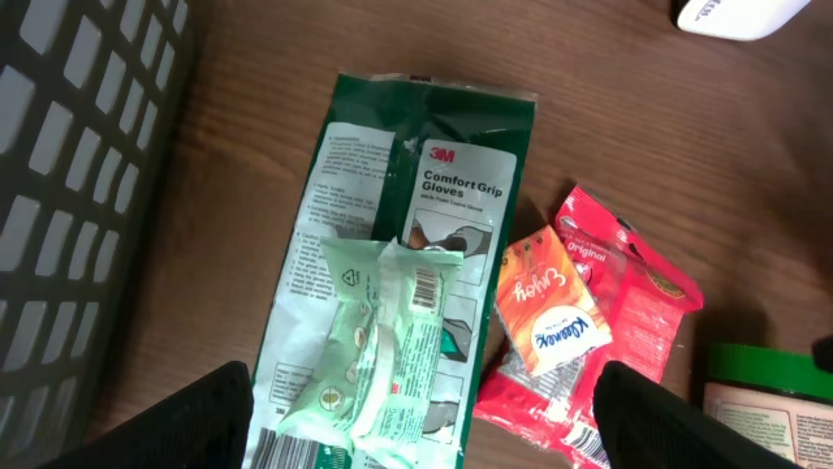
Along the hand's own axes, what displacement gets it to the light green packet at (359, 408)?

left 3.0 centimetres, then down 10.3 centimetres, then forward 8.5 centimetres

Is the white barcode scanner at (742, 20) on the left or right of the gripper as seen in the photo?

right

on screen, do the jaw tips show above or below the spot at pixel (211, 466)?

above

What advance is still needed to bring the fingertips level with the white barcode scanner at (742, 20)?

30.4 centimetres

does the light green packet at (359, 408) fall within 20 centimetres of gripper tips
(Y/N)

Y

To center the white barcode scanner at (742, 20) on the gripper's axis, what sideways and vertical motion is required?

right 25.7 centimetres, then up 7.9 centimetres

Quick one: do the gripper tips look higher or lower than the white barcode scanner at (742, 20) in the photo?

lower

